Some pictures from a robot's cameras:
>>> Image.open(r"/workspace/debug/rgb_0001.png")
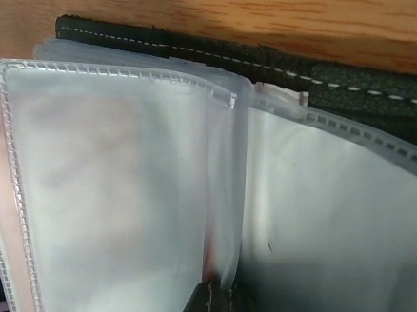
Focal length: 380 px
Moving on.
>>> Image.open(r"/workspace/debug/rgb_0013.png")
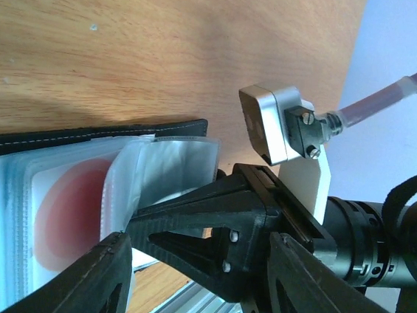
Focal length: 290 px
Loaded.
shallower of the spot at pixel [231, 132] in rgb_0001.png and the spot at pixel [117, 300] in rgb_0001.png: The spot at pixel [231, 132] in rgb_0001.png.
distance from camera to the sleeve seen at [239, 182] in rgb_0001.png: 7.6 cm.
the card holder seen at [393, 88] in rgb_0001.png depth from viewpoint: 5.3 cm.
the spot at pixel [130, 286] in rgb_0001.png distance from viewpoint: 9.3 cm.
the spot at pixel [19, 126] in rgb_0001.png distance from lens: 8.0 cm.
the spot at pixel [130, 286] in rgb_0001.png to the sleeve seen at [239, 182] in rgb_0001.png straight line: 4.1 cm.
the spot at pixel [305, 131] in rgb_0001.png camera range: 6.3 cm.
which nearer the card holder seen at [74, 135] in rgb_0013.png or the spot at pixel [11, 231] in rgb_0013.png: The spot at pixel [11, 231] in rgb_0013.png.
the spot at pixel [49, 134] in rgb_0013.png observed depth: 12.1 cm.
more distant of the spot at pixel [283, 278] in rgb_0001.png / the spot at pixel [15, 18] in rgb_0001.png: The spot at pixel [15, 18] in rgb_0001.png.
